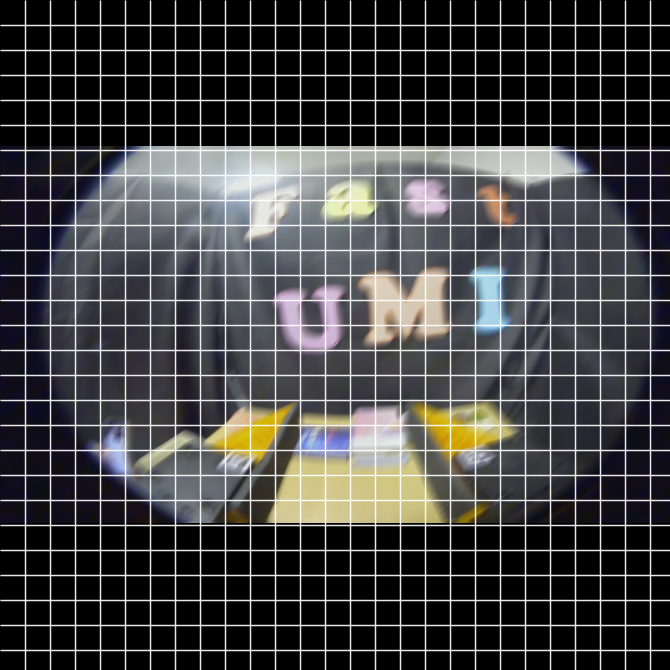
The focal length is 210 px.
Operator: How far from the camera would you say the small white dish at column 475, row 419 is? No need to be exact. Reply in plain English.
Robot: The small white dish at column 475, row 419 sits about 57 centimeters away.
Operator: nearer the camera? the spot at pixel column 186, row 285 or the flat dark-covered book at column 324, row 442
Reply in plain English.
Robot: The flat dark-covered book at column 324, row 442 sits closer.
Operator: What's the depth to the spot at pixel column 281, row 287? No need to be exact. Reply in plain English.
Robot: 85 centimeters, roughly.
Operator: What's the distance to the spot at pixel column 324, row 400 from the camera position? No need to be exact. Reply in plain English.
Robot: Estimated at 93 centimeters.
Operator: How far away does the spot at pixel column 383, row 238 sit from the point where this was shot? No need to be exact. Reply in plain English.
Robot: Depth: 73 centimeters.
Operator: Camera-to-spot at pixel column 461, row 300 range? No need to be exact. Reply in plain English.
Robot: It's 72 centimeters away.
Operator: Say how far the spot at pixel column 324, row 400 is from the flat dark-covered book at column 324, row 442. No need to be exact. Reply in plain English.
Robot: That's roughly 34 centimeters.
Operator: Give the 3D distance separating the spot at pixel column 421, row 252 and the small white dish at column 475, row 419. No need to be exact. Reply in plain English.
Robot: Approximately 77 centimeters.
